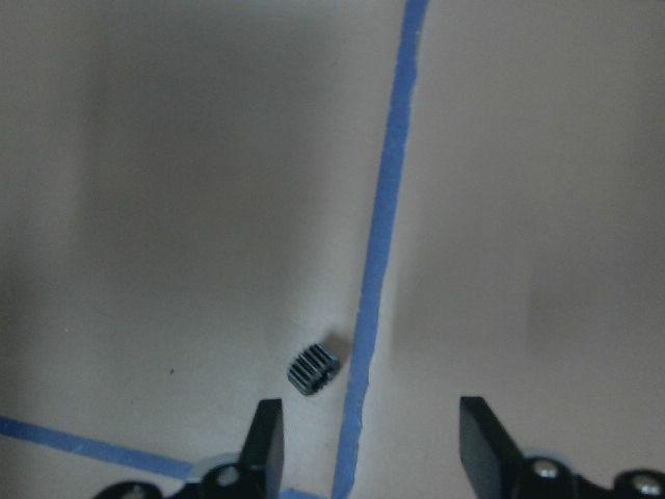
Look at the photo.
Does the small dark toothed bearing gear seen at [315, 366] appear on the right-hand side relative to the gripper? Nope
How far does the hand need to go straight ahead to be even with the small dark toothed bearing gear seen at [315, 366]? 62 mm
